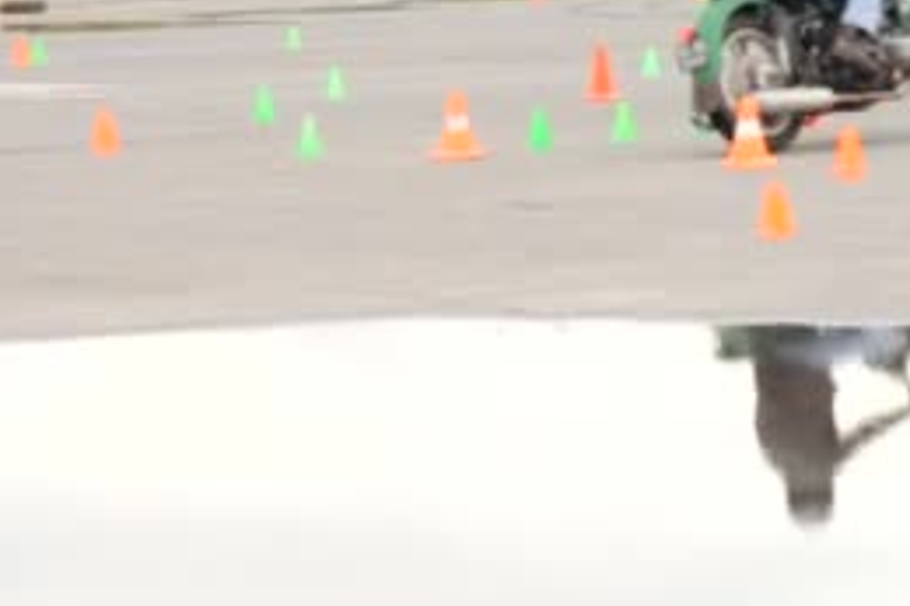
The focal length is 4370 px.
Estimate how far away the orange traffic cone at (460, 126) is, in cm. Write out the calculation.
Opposite edges: (456, 90), (456, 161)
Actual size: about 33.4 cm
Size in the image = 161 - 90 = 71 px
Depth = focal length * actual size / size in the image = 4370 * 33.4 / 71 = 2055.7 cm
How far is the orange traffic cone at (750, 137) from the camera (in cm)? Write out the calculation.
Opposite edges: (750, 95), (750, 169)
Actual size: about 32.3 cm
Size in the image = 169 - 95 = 74 px
Depth = focal length * actual size / size in the image = 4370 * 32.3 / 74 = 1907.4 cm
